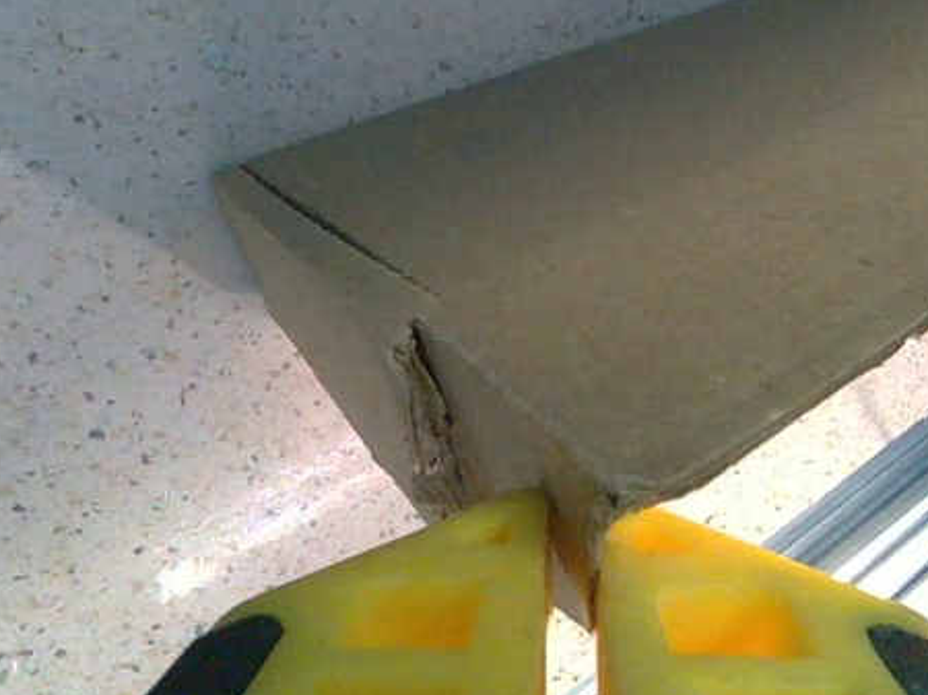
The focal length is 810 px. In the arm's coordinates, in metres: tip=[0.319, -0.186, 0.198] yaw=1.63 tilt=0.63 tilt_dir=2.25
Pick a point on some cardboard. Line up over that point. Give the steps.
Cardboard: at (582, 273)
Going straight down, the gripper lands at: (483, 462)
Error right in the image ≈ 0.017 m
Error up in the image ≈ 0.026 m
Image right, in the arm's axes = (cos(yaw), sin(yaw)) = (cos(1.63), sin(1.63)) = (-0.059, 0.998)
Image up, in the arm's axes = (-sin(yaw), cos(yaw)) = (-0.998, -0.059)
Move = error right × image right + error up × image up = 0.017 × (-0.059, 0.998) + 0.026 × (-0.998, -0.059) = (-0.027, 0.015) m
Target = tip + move = (0.319, -0.186) + (-0.027, 0.015) = (0.292, -0.171) m
Distance to move = √((-0.027)² + 0.015²) = 0.031 m
Lined up before the move (within 0.02 m)? 0.031 ≥ 0.02, so no
